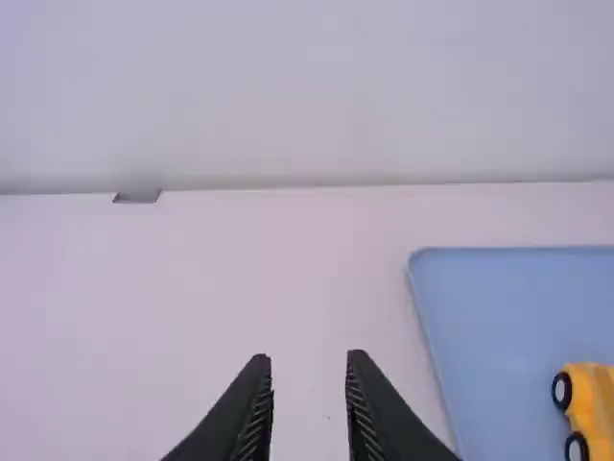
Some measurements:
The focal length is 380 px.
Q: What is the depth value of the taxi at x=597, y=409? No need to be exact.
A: Approximately 26 cm
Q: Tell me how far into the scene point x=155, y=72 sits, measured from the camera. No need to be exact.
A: Approximately 49 cm
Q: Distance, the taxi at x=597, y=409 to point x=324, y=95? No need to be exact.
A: Approximately 43 cm
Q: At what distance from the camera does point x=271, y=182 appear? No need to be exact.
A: Approximately 59 cm
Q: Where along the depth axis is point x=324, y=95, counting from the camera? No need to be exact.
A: Approximately 51 cm
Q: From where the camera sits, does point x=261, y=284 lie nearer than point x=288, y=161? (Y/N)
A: Y
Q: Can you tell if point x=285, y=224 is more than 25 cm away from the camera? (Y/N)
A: Y
